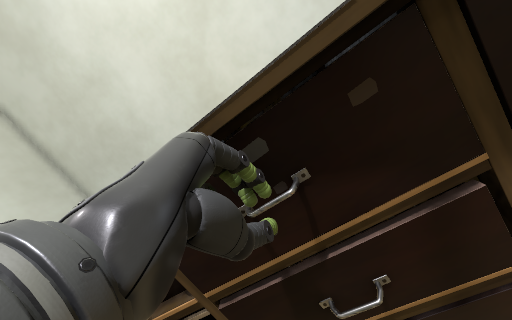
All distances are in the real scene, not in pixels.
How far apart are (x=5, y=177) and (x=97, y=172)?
0.856 ft

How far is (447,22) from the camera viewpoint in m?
0.182

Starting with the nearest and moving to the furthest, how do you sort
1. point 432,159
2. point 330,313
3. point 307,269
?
1. point 432,159
2. point 307,269
3. point 330,313

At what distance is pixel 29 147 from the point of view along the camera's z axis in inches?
33.72

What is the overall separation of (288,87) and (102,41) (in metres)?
0.833

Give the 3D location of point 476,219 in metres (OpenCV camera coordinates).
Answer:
(0.246, 0.066, 0.233)

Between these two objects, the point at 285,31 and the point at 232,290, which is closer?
the point at 232,290

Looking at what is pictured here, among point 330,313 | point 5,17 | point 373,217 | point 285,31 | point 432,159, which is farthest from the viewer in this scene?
point 5,17

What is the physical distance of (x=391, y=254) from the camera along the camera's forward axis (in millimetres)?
257

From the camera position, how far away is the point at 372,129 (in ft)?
0.699

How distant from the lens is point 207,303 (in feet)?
1.048

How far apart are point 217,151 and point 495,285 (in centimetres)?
38.4

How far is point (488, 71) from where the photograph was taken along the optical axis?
192 mm

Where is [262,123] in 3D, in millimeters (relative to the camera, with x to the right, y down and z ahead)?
(7, -39, 222)

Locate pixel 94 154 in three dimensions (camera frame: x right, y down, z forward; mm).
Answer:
(-671, -23, 866)

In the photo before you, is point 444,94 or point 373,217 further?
point 373,217

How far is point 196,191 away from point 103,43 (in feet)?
2.962

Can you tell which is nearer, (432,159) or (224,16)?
(432,159)

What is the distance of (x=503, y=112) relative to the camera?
0.199 metres

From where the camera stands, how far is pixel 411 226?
243mm

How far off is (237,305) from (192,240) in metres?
0.280

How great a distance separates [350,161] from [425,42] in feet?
0.405

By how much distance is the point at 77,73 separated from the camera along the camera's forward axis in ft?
2.514
